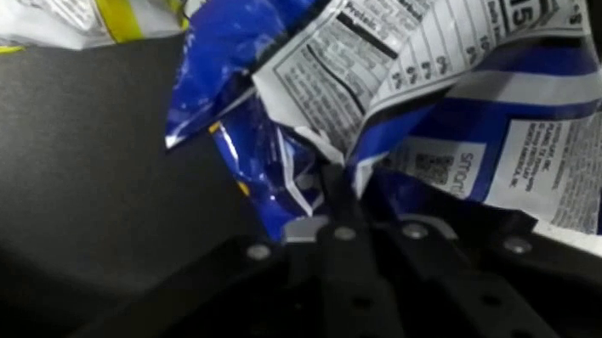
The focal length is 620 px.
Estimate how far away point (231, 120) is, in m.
0.166
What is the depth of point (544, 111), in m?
0.155
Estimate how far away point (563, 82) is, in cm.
15.3
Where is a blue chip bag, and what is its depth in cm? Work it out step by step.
Position in the image: (390, 55)
Edge pixels: (186, 39), (591, 38)
Apparent size = √((591 - 186)² + (39 - 38)²) = 405 px
Actual size ≈ 10.0 cm
Depth = focal length · actual size / apparent size = 620 · 10.0 / 405 = 15.3 cm
